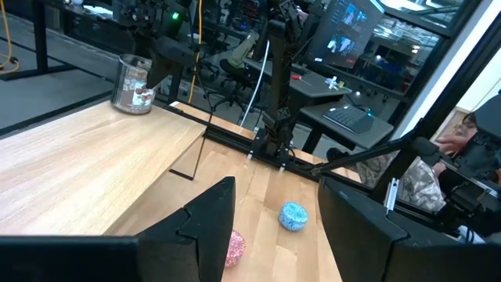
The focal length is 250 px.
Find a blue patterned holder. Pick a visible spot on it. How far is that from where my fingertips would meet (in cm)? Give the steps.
Where the fingertips would meet: at (276, 188), depth ≈ 11.0 cm
Blue patterned holder: at (293, 218), depth ≈ 55.8 cm
Forward = object depth − fingertip depth = 55.8 − 11.0 = 44.8 cm
Right of the fingertips ≈ 7.9 cm
Down from the fingertips ≈ 14.5 cm
Straight-line distance = √(forward² + right² + down²) = √(44.8² + 7.9² + 14.5²) = 47.7 cm
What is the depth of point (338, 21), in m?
1.163
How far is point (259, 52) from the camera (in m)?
1.363
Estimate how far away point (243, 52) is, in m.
3.152
